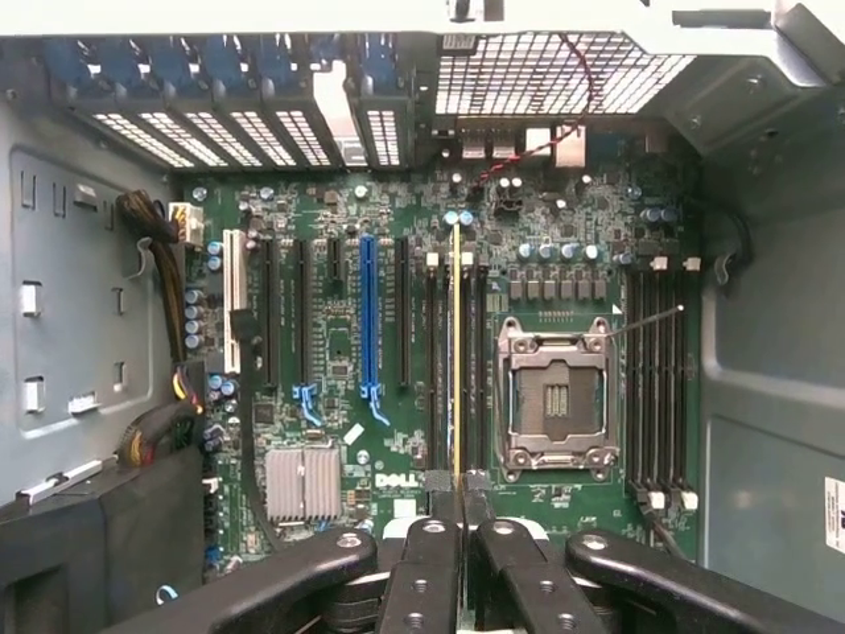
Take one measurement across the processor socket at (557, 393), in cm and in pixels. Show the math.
Actual span: about 8.3 cm
Edge pixels: (557, 333), (557, 468)
Span in pixels = 468 - 333 = 135 px
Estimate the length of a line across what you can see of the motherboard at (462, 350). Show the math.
Actual span: about 31.2 cm
Edge pixels: (199, 359), (697, 342)
Span in pixels = sqrt((697 - 199)^2 + (359 - 342)^2) = 498 px
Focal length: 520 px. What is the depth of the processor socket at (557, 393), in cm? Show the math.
Distance from the camera = focal length * actual span / span in pixels = 520 * 8.3 / 135 = 32.0 cm
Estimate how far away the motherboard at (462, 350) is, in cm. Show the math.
Distance from the camera = focal length * actual span / span in pixels = 520 * 31.2 / 498 = 32.6 cm
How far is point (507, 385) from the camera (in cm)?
32.3
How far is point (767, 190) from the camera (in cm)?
26.6
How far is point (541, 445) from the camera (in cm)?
32.0
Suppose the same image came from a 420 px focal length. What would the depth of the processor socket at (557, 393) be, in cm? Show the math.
Distance from the camera = focal length * actual span / span in pixels = 420 * 8.3 / 135 = 25.8 cm
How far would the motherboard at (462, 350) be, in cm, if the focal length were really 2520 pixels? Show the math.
Distance from the camera = focal length * actual span / span in pixels = 2520 * 31.2 / 498 = 157.9 cm
